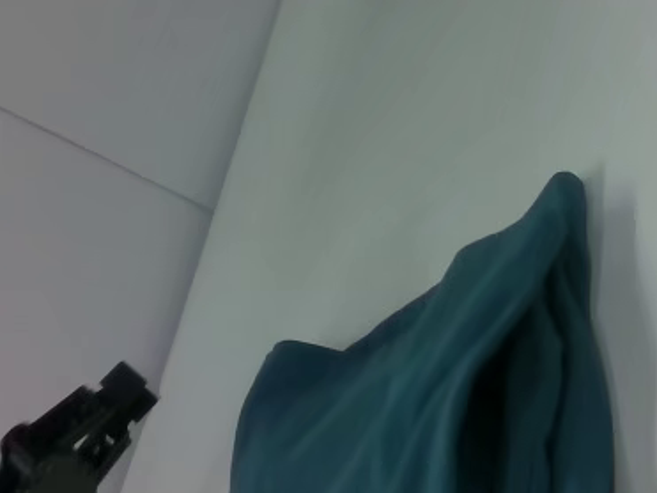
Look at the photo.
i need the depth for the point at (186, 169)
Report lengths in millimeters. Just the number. 1140
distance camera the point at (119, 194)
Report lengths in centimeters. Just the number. 109.0
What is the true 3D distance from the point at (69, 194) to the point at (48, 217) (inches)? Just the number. 1.3
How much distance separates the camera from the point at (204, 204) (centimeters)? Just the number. 113.9
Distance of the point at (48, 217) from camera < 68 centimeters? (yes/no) no
